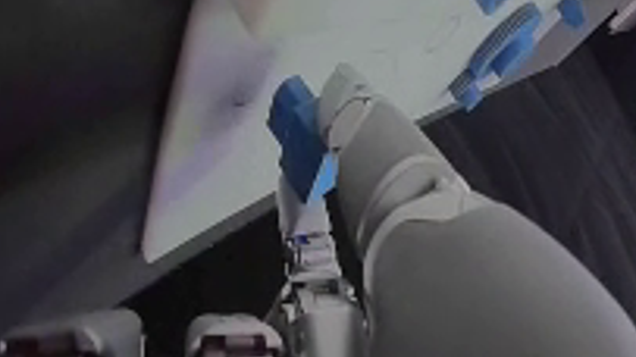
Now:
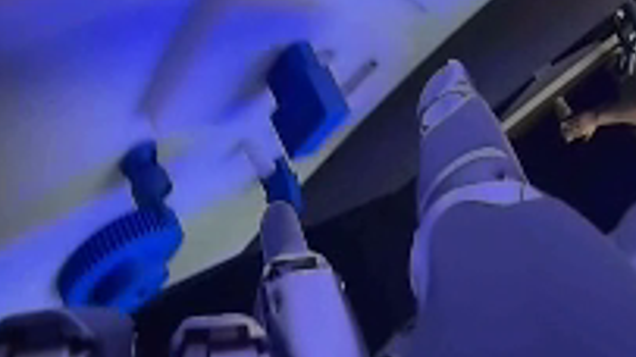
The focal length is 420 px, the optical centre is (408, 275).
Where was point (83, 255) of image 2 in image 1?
[492, 37]
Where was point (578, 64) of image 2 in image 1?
out of view
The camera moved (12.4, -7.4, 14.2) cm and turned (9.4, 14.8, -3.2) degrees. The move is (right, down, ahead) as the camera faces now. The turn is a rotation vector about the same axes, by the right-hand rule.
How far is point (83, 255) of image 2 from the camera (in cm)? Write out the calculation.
Same point in image 1: (492, 37)
Lens distortion: too large to triangulate
Depth by eye: about 14.1 cm
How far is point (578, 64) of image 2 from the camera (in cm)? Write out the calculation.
Same point in image 1: out of view, so can't triangulate
Depth by eye: about 137.6 cm
